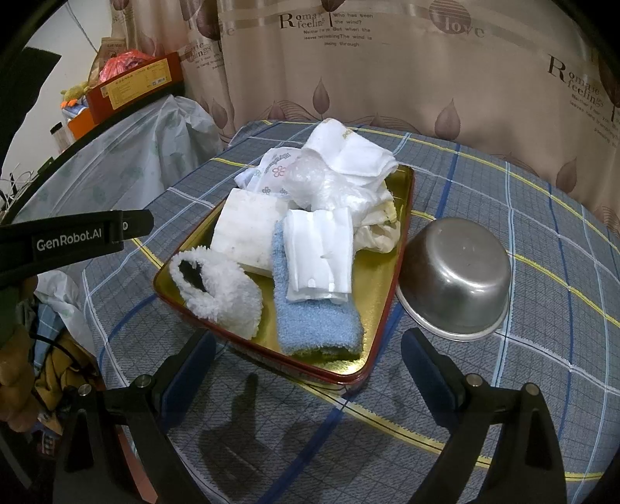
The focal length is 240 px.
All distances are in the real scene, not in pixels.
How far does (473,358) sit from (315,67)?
581 millimetres

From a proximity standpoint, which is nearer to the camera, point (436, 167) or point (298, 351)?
point (298, 351)

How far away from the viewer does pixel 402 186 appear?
0.252m

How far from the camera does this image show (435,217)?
9.85 inches

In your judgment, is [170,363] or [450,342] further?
[450,342]

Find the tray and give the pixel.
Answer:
(402, 202)

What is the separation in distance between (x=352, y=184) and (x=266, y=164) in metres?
0.109

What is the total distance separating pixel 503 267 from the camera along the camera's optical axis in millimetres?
150

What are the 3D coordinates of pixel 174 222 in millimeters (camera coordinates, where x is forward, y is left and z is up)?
(298, 192, 57)

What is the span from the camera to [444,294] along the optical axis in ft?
0.520

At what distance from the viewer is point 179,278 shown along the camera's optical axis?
0.436 feet

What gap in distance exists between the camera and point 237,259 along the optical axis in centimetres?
19.5

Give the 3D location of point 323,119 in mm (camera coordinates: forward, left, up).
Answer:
(498, -35, 344)

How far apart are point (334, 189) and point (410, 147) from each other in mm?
298

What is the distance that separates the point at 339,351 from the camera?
0.495ft

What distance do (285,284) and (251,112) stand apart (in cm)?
55.4

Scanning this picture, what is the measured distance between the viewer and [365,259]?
0.709ft

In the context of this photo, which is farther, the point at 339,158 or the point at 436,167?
the point at 436,167
